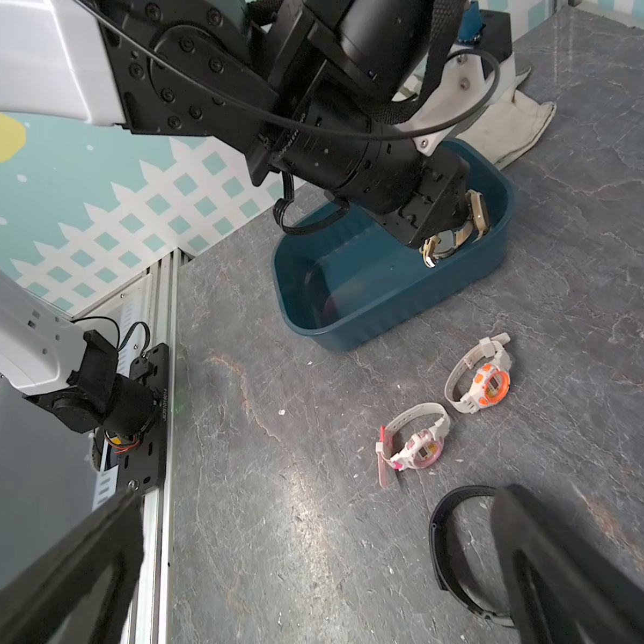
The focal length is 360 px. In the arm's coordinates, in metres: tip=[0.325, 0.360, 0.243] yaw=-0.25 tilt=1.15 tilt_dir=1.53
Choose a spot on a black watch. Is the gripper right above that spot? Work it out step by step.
Black watch: at (455, 546)
Where the gripper would land: (451, 569)
Offset right in the picture ≈ 0.004 m
Offset up in the picture ≈ 0.013 m
Picture right, in the arm's axes = (cos(yaw), sin(yaw)) = (cos(-0.25), sin(-0.25)) = (0.969, -0.247)
Picture up, in the arm's axes = (-sin(yaw), cos(yaw)) = (0.247, 0.969)
Move = offset right · picture right + offset up · picture up = 0.004 · (0.969, -0.247) + 0.013 · (0.247, 0.969) = (0.007, 0.012) m
Goal = tip + move = (0.325, 0.360) + (0.007, 0.012) = (0.332, 0.372) m
Distance to move = √(0.007² + 0.012²) = 0.014 m
Lined up (within 0.02 m)? 0.014 < 0.02, so yes
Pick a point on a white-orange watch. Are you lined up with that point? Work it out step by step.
White-orange watch: at (479, 384)
Where the gripper would land: (451, 569)
Offset right in the picture ≈ 0.049 m
Offset up in the picture ≈ 0.112 m
Picture right, in the arm's axes = (cos(yaw), sin(yaw)) = (cos(-0.25), sin(-0.25)) = (0.969, -0.247)
Picture up, in the arm's axes = (-sin(yaw), cos(yaw)) = (0.247, 0.969)
Move = offset right · picture right + offset up · picture up = 0.049 · (0.969, -0.247) + 0.112 · (0.247, 0.969) = (0.075, 0.096) m
Goal = tip + move = (0.325, 0.360) + (0.075, 0.096) = (0.400, 0.456) m
Distance to move = √(0.075² + 0.096²) = 0.122 m
Lined up (within 0.02 m)? 0.122 ≥ 0.02, so no
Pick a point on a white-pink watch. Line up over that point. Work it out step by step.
White-pink watch: at (416, 446)
Where the gripper would land: (451, 569)
Offset right in the picture ≈ -0.008 m
Offset up in the picture ≈ 0.074 m
Picture right, in the arm's axes = (cos(yaw), sin(yaw)) = (cos(-0.25), sin(-0.25)) = (0.969, -0.247)
Picture up, in the arm's axes = (-sin(yaw), cos(yaw)) = (0.247, 0.969)
Move = offset right · picture right + offset up · picture up = -0.008 · (0.969, -0.247) + 0.074 · (0.247, 0.969) = (0.011, 0.074) m
Goal = tip + move = (0.325, 0.360) + (0.011, 0.074) = (0.336, 0.434) m
Distance to move = √(0.011² + 0.074²) = 0.075 m
Lined up to begin with (within 0.02 m)? 0.075 ≥ 0.02, so no
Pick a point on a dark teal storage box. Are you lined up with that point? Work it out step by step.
Dark teal storage box: at (393, 312)
Where the gripper would land: (451, 569)
Offset right in the picture ≈ -0.009 m
Offset up in the picture ≈ 0.194 m
Picture right, in the arm's axes = (cos(yaw), sin(yaw)) = (cos(-0.25), sin(-0.25)) = (0.969, -0.247)
Picture up, in the arm's axes = (-sin(yaw), cos(yaw)) = (0.247, 0.969)
Move = offset right · picture right + offset up · picture up = -0.009 · (0.969, -0.247) + 0.194 · (0.247, 0.969) = (0.039, 0.190) m
Goal = tip + move = (0.325, 0.360) + (0.039, 0.190) = (0.364, 0.550) m
Distance to move = √(0.039² + 0.190²) = 0.194 m
Lined up (within 0.02 m)? 0.194 ≥ 0.02, so no
